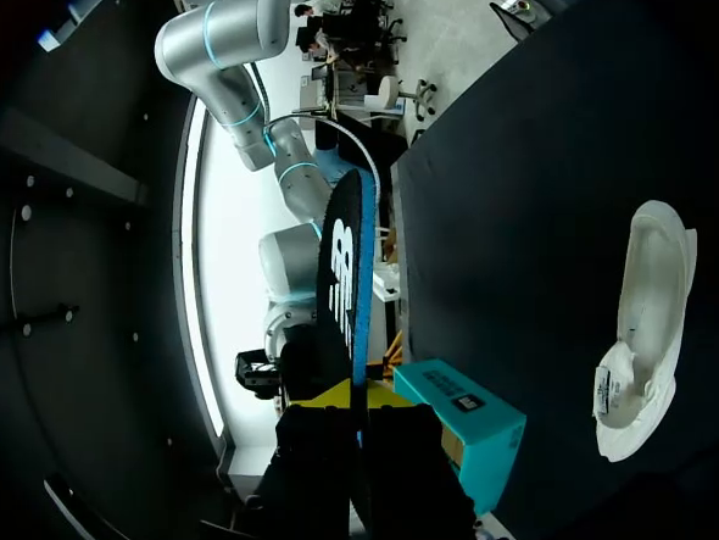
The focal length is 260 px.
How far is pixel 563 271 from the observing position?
0.939ft

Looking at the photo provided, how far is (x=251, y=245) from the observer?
2.870 m

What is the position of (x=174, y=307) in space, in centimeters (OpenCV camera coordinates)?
(-211.8, 40.7, 238.2)

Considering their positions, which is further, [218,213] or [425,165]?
[218,213]

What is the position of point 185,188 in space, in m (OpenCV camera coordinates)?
(-2.056, -0.993, 2.447)

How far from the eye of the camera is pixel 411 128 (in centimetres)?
235.9

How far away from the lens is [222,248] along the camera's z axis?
9.247 feet

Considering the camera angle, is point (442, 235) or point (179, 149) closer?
point (442, 235)

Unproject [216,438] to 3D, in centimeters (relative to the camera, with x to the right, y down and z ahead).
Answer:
(-195.6, 224.8, 253.7)

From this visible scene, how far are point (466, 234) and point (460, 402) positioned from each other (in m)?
0.357

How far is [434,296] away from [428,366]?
195mm

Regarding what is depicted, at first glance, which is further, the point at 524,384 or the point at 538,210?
the point at 524,384

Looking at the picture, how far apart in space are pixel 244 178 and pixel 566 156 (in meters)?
3.244

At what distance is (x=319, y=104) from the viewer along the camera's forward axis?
2866 mm

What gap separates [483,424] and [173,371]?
330.5 cm

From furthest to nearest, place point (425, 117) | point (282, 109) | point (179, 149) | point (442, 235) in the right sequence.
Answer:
1. point (282, 109)
2. point (179, 149)
3. point (425, 117)
4. point (442, 235)

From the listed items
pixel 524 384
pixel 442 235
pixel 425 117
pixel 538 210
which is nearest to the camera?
pixel 538 210

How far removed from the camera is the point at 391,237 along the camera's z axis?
2.597 metres

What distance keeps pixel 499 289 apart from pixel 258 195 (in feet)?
9.822

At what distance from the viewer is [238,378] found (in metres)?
1.964

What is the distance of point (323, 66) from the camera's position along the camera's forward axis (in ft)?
8.941

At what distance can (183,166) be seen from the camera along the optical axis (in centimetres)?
239.7

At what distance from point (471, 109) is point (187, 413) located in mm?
3763
